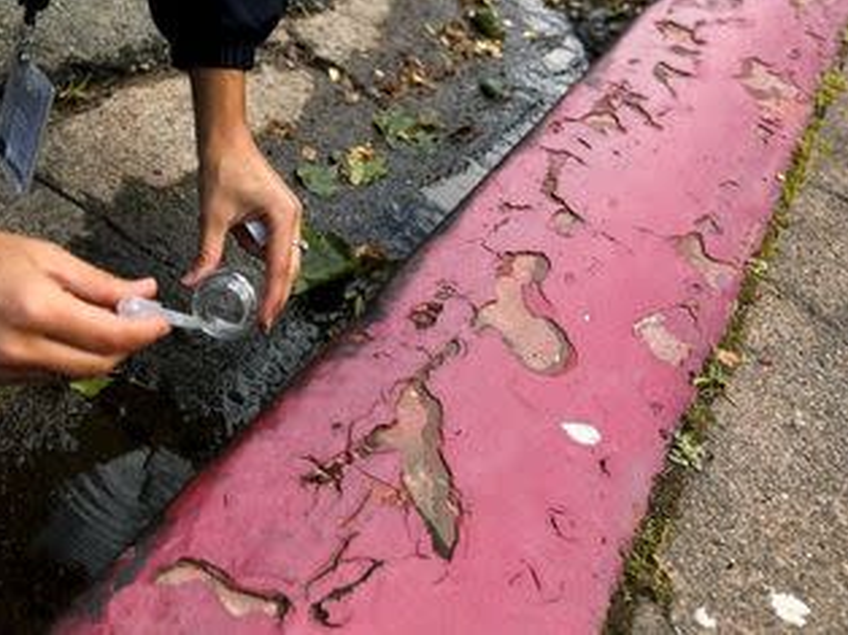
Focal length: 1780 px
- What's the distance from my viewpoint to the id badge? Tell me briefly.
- Somewhere near 1.162 m.
